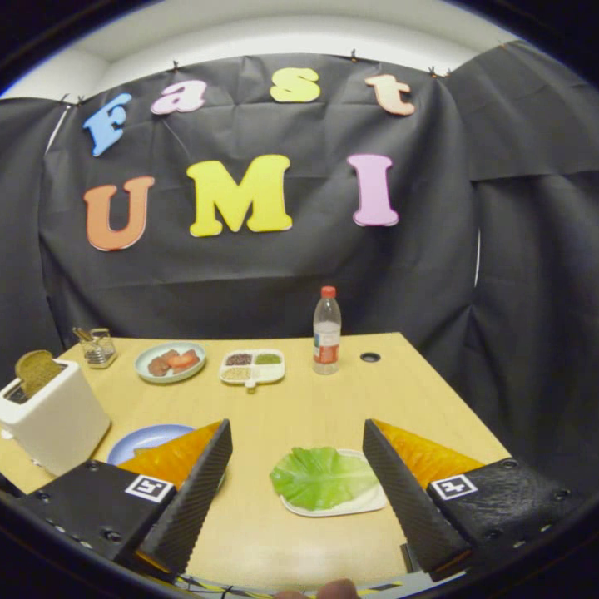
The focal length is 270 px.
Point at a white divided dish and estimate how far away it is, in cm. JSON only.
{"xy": [253, 367], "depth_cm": 63.4}
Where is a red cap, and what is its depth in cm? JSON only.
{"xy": [329, 293], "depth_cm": 57.8}
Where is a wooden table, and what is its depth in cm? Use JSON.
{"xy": [307, 399], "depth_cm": 52.8}
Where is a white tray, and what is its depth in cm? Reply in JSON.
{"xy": [367, 501], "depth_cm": 23.9}
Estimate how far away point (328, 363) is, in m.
0.615
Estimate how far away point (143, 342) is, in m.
0.777
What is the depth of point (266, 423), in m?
0.455
